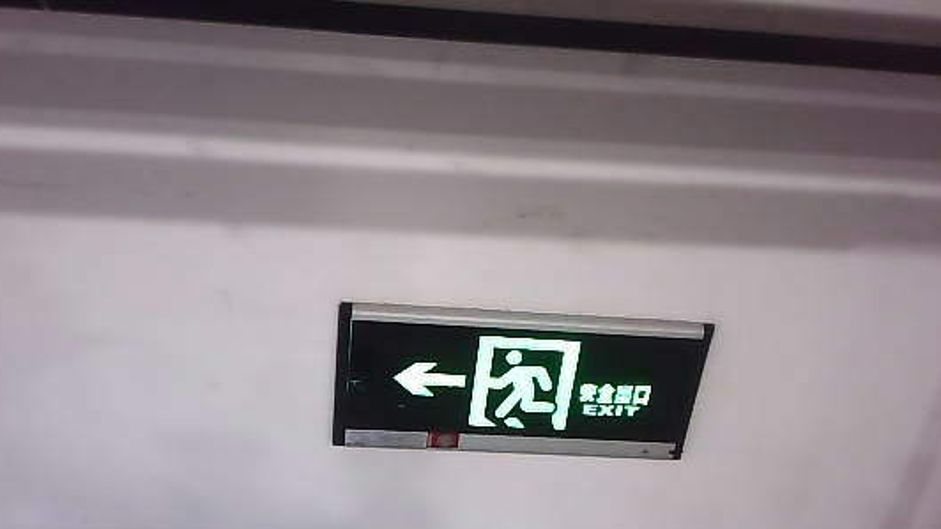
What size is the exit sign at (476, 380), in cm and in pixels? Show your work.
Real span ≈ 37.0 cm
Edges: (336, 373), (696, 393)
Apparent span = √((696 − 336)² + (393 − 373)²) = 361 px
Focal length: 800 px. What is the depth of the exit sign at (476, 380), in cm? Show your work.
Depth = focal length × real span ÷ apparent span = 800 × 37.0 ÷ 361 = 82.0 cm
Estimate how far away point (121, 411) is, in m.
0.804
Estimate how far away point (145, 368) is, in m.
0.785
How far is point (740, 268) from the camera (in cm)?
77.9
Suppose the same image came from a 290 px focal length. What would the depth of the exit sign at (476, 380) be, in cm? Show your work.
Depth = focal length × real span ÷ apparent span = 290 × 37.0 ÷ 361 = 29.7 cm
